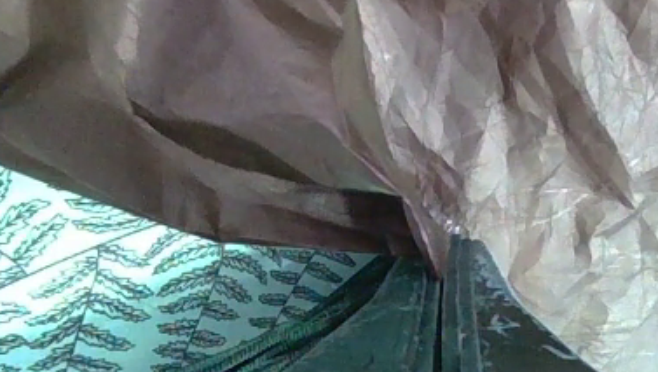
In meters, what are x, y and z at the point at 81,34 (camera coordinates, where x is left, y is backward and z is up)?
(0.033, -0.109, 0.021)

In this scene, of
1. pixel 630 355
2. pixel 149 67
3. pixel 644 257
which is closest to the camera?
pixel 149 67

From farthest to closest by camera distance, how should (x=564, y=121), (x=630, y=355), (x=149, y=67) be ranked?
(x=630, y=355)
(x=564, y=121)
(x=149, y=67)

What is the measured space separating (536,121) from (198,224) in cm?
6.1

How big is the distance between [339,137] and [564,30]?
4.2cm

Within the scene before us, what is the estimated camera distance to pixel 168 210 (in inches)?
4.88

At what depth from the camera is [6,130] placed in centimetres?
11.3

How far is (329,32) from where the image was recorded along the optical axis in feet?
0.379

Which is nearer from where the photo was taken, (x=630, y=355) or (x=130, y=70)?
(x=130, y=70)

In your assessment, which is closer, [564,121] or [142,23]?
[142,23]

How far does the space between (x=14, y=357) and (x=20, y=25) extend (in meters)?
0.059

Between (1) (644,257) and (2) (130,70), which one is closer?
(2) (130,70)

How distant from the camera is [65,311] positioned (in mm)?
139

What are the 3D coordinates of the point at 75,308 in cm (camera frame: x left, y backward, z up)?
(4.3, -14.0, -2.1)

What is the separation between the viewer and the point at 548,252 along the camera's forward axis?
147mm

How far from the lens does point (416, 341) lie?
0.297ft

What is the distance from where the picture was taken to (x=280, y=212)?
130 millimetres

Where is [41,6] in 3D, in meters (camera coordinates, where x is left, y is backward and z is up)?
(0.038, -0.107, 0.024)

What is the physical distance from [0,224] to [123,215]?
19 millimetres

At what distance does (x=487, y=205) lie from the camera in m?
0.136

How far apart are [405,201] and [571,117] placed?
0.035 m

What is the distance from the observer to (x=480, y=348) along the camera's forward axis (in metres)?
0.086

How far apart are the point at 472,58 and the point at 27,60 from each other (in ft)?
0.218
